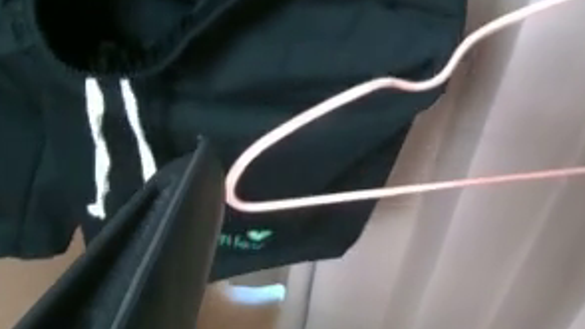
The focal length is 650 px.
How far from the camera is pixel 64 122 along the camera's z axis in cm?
54.6

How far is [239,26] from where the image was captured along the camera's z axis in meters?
0.483

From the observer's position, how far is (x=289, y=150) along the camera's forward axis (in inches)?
22.55

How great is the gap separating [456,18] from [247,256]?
32.8cm

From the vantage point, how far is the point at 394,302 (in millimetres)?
1144

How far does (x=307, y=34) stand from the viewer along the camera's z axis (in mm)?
492

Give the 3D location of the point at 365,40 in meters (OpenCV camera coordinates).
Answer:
(0.057, -0.095, 0.503)

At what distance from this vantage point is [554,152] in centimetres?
73.8

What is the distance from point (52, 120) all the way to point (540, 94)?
0.484m

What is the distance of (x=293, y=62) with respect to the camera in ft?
1.638

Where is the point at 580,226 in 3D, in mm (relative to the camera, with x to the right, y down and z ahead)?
(357, 76, 755)

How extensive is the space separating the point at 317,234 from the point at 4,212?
0.285 meters

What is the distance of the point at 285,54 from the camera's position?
496 mm

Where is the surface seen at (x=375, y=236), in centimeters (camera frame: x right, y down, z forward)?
(13.7, 11.8, 105.5)

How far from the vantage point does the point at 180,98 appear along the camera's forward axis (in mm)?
520

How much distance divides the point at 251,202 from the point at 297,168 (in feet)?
0.178
